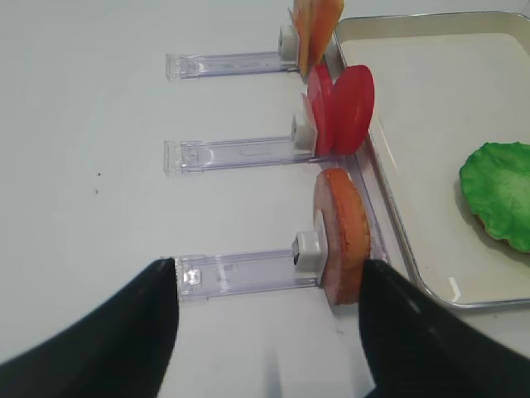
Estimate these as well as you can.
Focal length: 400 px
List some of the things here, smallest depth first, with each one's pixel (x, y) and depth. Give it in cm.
1. brown toy patty: [340, 204]; 25.8 cm
2. red toy tomato slice: [352, 107]; 34.0 cm
3. red toy tomato slice: [320, 82]; 35.4 cm
4. green toy lettuce: [495, 178]; 36.7 cm
5. clear plastic rail: [180, 157]; 40.1 cm
6. orange toy food slice: [325, 14]; 40.8 cm
7. orange toy food slice: [301, 14]; 42.8 cm
8. beige tray: [448, 85]; 46.1 cm
9. clear plastic rail: [178, 66]; 48.0 cm

